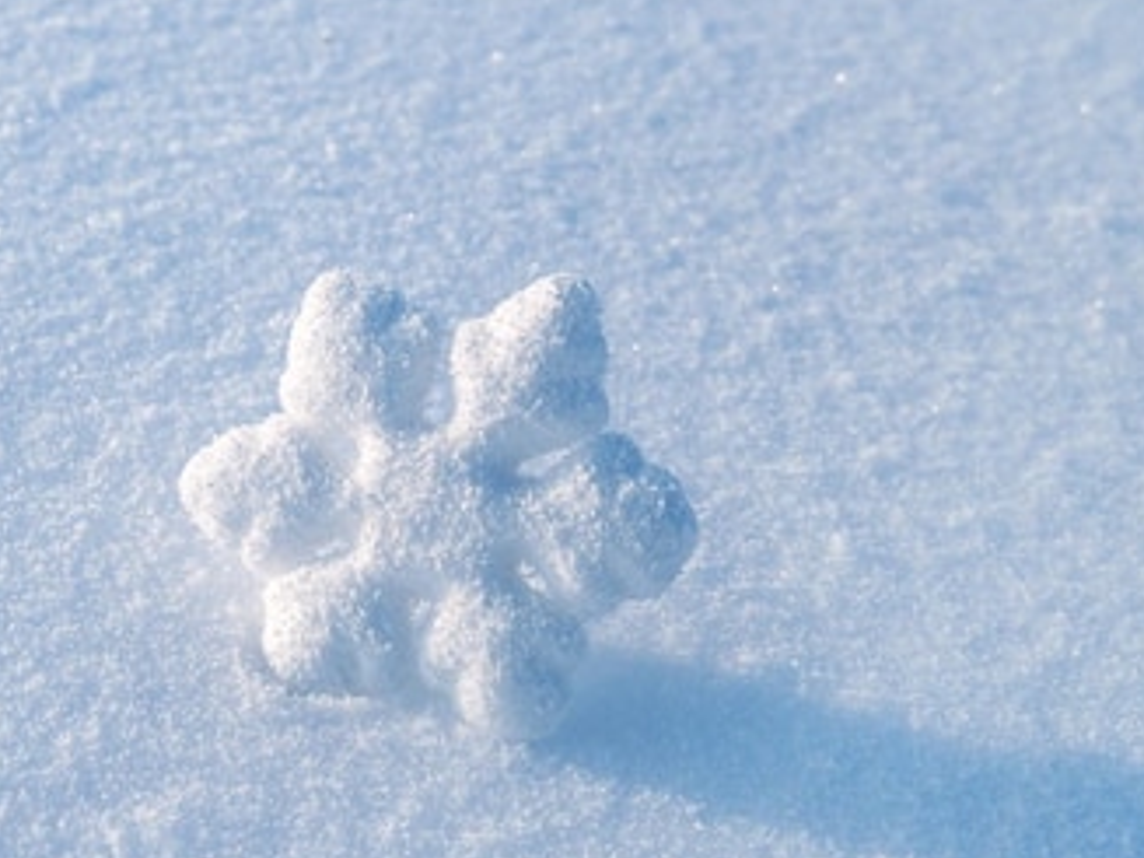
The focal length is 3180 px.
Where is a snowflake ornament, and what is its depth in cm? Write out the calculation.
Position in the image: (442, 502)
Edges: (204, 450), (687, 558)
Span in the image = sqrt((687 - 204)**2 + (558 - 450)**2) = 495 px
Actual span ~ 7.5 cm
Depth = focal length * actual span / span in the image = 3180 * 7.5 / 495 = 48.2 cm
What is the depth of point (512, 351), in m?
0.483
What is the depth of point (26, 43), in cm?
62.4
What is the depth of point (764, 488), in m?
0.530
